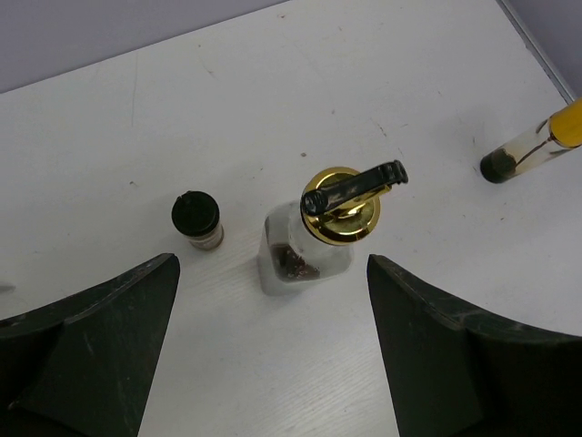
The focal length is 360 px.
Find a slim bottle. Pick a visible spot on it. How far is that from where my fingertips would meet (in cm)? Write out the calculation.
Where the fingertips would meet: pixel (271, 262), depth ≈ 14.9 cm
Slim bottle: pixel (556, 136), depth ≈ 35.6 cm
Ahead = object depth - fingertip depth = 35.6 - 14.9 = 20.7 cm
Right of the fingertips ≈ 28.1 cm
Down from the fingertips ≈ -10.3 cm
Total distance = √(ahead² + right² + down²) = √(20.7² + 28.1² + (-10.3)²) = 36.4 cm
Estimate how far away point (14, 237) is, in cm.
38.9
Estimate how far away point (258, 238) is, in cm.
41.7
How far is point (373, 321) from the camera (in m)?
0.41
